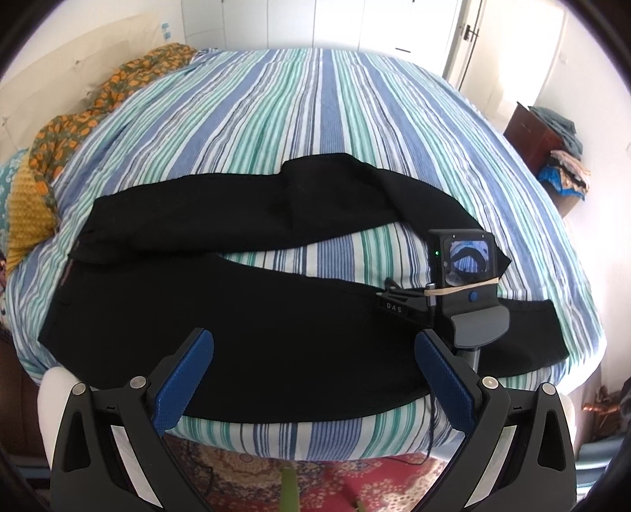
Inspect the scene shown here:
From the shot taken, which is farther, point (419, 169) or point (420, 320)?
point (419, 169)

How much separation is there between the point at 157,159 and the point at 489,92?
337.1 cm

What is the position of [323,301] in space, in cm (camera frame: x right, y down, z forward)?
(1.4, 5.1, 29.7)

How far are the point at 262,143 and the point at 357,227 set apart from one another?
11.40 inches

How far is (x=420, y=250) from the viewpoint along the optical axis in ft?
1.173

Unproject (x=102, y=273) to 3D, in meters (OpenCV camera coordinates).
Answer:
(-0.347, 0.022, 0.292)

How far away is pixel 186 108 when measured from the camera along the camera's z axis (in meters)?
0.583

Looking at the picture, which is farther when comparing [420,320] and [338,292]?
[338,292]

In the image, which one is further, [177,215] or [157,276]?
[177,215]

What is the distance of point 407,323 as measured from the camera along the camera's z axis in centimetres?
27.7

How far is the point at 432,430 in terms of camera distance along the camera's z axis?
0.210 m

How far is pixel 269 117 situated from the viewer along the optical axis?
54.1cm

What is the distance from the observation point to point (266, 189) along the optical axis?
40.7 centimetres

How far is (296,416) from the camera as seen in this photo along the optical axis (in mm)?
213

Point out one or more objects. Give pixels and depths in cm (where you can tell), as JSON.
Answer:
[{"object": "orange patterned cloth", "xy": [91, 114]}, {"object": "red patterned rug", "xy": [355, 485]}, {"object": "striped bedspread", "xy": [335, 102], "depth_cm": 60.1}]

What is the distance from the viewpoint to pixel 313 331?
0.894ft

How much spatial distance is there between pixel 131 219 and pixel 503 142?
3.713ft

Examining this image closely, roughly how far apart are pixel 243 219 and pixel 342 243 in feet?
0.506
